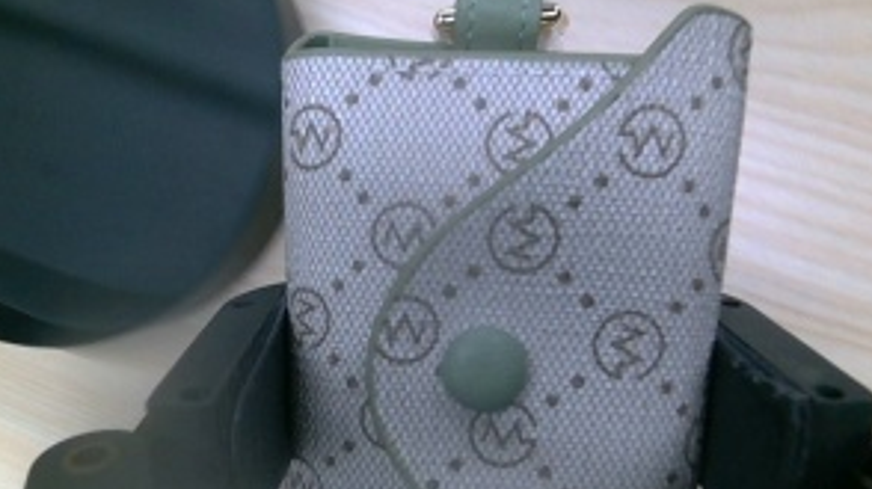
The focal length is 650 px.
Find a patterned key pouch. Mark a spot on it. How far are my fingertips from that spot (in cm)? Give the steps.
Where the fingertips would meet: at (471, 327), depth ~ 11.2 cm
Patterned key pouch: at (511, 173), depth ~ 7.5 cm
Forward = object depth - fingertip depth = 7.5 - 11.2 = -3.7 cm
Right of the fingertips ~ 0.2 cm
Down from the fingertips ~ -2.0 cm
Distance = sqrt(forward**2 + right**2 + down**2) = sqrt((-3.7)**2 + 0.2**2 + (-2.0)**2) = 4.2 cm
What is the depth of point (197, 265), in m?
0.211
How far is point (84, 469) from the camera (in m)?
0.063
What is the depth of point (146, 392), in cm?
21.8
